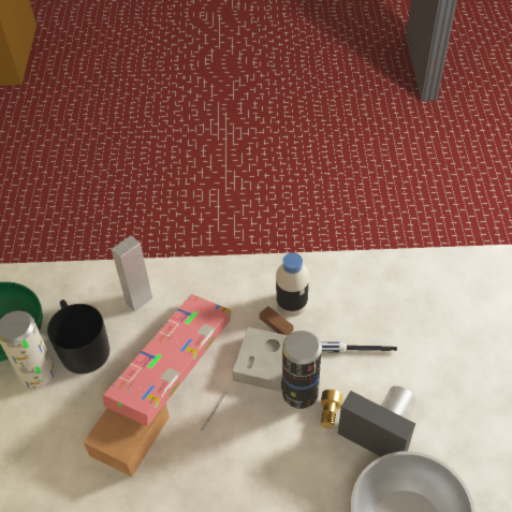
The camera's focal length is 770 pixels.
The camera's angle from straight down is 39°.
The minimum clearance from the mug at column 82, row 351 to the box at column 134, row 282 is 6.1 cm.
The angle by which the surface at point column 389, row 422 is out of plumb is 90°.
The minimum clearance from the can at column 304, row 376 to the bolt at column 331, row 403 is 0.5 cm.
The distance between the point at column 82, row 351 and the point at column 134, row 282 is 13.7 cm.
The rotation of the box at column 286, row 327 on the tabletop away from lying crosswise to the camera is 44°.
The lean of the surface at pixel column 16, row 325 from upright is 90°.
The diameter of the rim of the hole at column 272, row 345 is 2.3 cm.
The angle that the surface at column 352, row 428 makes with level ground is 90°.
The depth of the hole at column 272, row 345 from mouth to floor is 0.7 cm.
